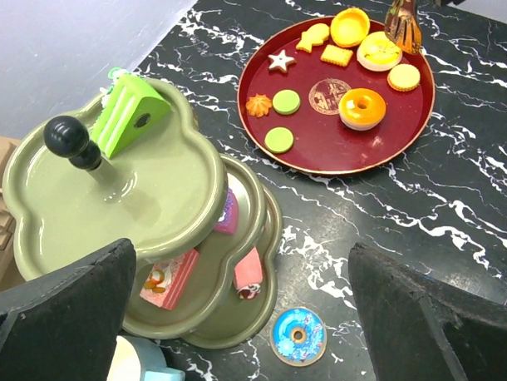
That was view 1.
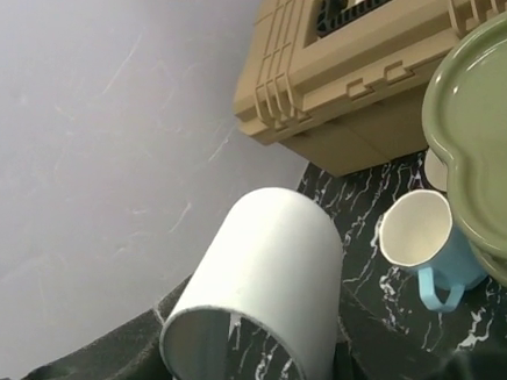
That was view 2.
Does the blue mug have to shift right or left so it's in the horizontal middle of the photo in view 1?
right
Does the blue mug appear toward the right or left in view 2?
right
